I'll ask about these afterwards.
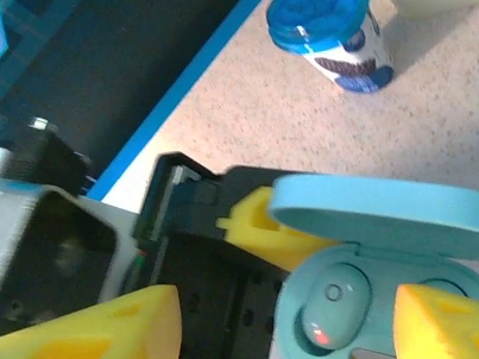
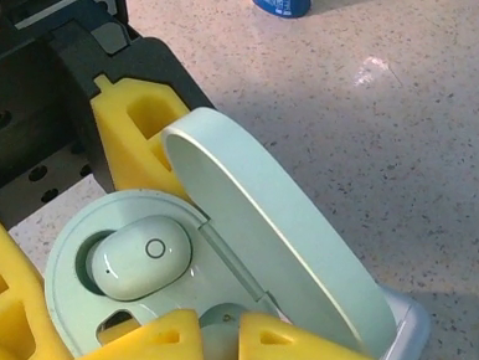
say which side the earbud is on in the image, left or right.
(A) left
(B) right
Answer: A
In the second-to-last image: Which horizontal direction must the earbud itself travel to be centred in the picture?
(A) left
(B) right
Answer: A
